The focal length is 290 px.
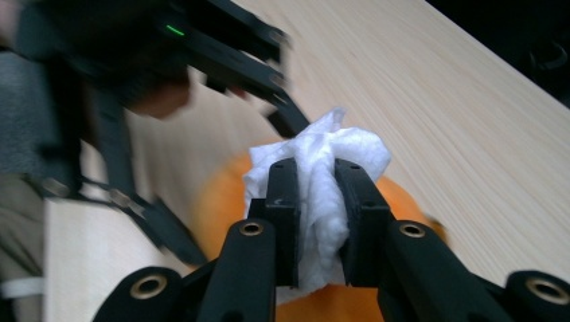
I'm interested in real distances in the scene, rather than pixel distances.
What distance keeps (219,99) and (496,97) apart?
358 mm

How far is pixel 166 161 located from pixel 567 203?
1.261 ft

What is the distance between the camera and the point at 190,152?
25.2 cm

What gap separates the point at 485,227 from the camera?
0.254 metres

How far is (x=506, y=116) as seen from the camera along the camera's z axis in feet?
1.189

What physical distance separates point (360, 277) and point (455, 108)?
1.155 feet

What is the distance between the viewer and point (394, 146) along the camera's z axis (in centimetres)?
29.6

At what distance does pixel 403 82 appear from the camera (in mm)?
369

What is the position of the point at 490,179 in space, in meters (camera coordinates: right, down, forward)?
(0.205, 0.018, 0.290)

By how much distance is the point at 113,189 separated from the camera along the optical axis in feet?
0.394

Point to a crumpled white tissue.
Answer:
(323,181)

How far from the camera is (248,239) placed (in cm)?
6.3

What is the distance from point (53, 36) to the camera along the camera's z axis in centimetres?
11.6

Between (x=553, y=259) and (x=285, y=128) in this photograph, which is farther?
(x=553, y=259)

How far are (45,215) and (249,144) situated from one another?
0.226m

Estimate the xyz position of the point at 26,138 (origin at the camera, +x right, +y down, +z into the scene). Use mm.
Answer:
(-889, -76, 998)

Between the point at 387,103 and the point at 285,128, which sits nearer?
the point at 285,128

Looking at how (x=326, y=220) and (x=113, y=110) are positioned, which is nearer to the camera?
(x=326, y=220)
